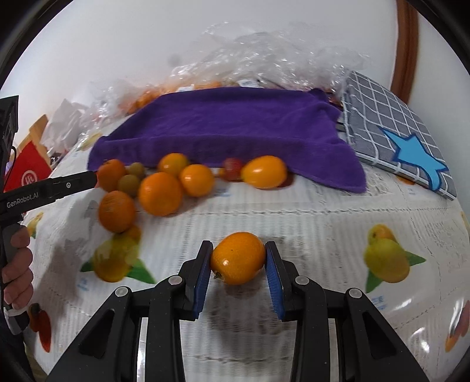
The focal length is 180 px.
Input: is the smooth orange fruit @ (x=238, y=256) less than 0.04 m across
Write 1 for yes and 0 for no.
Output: 1
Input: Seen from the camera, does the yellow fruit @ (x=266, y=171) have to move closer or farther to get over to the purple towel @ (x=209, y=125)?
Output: farther
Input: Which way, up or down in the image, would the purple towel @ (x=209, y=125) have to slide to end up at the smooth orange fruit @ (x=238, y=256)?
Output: down
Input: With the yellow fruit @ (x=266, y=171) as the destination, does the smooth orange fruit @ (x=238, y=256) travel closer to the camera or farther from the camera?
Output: farther
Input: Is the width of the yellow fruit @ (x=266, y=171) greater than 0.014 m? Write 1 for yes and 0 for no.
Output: 1
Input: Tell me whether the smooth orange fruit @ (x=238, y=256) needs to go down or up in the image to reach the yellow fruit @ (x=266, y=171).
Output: up
